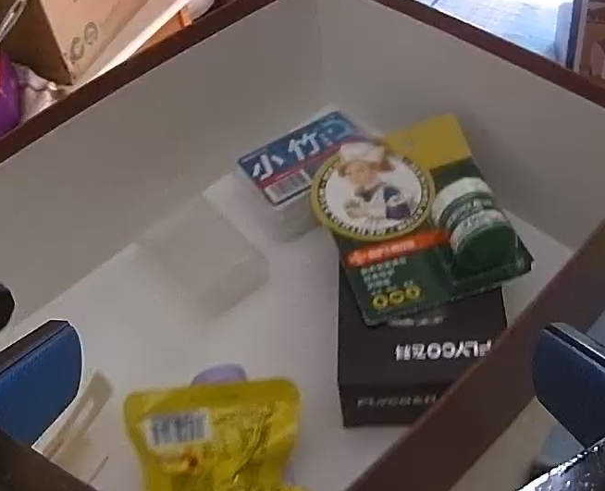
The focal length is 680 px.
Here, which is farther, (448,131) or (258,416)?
(448,131)

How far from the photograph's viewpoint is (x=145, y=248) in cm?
42.6

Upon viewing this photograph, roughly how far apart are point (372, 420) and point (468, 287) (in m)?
0.079

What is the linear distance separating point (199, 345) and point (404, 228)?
129 mm

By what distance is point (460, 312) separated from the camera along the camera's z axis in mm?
318

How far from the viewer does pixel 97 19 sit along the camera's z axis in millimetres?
1166

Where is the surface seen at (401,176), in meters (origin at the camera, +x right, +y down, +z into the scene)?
(0.054, -0.037, 0.373)

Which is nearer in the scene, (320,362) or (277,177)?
(320,362)

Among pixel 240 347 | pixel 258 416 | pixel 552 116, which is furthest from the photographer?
pixel 240 347

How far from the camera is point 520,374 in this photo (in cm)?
27.4

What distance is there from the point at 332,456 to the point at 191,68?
0.227 meters

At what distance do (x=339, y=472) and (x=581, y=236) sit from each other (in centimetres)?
18.6

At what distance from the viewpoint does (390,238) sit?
0.350 m

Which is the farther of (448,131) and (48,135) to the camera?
(448,131)

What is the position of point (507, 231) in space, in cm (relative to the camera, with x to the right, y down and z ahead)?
(9.6, -0.5, 31.4)

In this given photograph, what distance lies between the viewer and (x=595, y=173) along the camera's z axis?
1.094 feet

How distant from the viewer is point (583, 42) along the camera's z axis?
0.421 metres

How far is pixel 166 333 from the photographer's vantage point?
386mm

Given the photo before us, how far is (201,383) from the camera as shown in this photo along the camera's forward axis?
31.4 cm

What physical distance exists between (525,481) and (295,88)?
0.947 feet

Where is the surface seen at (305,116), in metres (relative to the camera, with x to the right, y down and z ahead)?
(0.002, -0.091, 0.483)

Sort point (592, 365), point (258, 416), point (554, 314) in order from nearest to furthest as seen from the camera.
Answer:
point (592, 365) → point (554, 314) → point (258, 416)

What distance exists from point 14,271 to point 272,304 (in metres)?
0.150
